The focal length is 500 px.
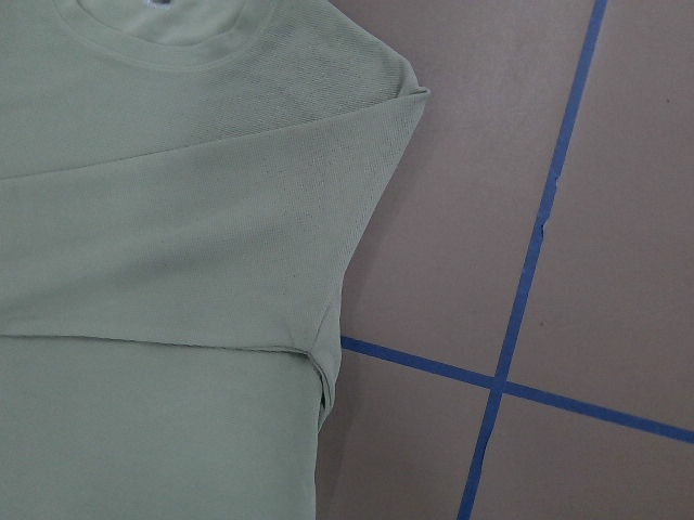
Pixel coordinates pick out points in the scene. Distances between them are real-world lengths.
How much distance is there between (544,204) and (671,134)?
12.2 cm

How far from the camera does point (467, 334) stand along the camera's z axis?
0.407 meters

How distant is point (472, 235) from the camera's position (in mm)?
412

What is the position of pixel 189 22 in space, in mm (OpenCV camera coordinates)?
(-134, -200, 423)

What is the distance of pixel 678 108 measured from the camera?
418mm

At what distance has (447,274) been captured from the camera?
0.410m

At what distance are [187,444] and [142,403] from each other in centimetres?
4.9

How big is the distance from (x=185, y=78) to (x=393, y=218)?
0.687 feet

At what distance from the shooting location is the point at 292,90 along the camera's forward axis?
420mm

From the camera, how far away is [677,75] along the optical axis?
41.9 centimetres

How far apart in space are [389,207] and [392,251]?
1.45 inches

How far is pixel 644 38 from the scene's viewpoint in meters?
0.422

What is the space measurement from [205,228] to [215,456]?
0.183 metres

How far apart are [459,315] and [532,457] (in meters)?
0.127

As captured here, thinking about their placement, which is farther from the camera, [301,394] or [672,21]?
[672,21]

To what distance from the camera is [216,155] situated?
0.413m

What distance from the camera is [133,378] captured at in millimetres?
402

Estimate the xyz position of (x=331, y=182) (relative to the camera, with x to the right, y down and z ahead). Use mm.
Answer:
(-14, -63, 413)

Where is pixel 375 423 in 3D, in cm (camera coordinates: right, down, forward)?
(2.2, 13.2, 40.2)
